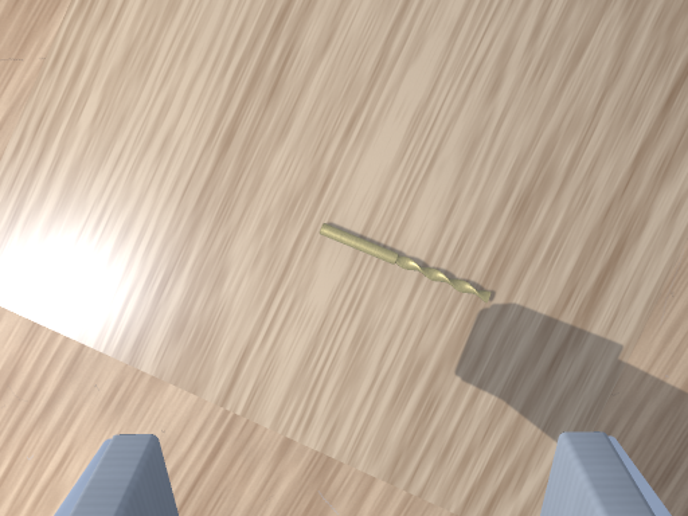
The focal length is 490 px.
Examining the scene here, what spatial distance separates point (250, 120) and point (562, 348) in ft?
0.52

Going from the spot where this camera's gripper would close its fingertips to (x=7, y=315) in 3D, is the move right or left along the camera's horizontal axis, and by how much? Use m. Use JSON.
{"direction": "left", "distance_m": 0.140}

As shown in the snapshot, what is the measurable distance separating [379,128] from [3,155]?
15.2cm

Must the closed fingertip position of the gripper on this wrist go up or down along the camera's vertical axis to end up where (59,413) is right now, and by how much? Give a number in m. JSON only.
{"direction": "down", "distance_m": 0.020}

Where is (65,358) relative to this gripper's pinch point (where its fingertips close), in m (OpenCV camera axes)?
(-0.117, -0.003, 0.105)

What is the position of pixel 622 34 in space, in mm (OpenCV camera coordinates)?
(112, -90, 198)

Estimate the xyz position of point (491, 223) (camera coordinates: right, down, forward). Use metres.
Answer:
(0.060, -0.014, 0.201)

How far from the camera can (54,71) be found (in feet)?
0.65

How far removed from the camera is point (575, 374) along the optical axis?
0.667 feet

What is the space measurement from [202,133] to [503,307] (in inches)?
5.55

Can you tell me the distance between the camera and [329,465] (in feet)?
0.67

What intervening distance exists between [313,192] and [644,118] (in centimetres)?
13.7

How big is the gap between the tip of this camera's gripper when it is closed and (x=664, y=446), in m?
0.17

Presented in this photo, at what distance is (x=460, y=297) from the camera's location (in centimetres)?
20.2

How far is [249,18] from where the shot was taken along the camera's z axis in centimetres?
19.7

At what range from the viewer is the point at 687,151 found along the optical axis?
200 millimetres

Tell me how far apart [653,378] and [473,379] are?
7.5 cm

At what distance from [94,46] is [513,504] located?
253mm

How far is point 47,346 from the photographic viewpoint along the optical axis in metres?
0.20

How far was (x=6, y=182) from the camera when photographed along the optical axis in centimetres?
19.9

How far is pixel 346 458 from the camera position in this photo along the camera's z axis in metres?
0.20

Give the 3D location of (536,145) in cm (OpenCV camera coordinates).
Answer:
(7.8, -4.5, 20.0)
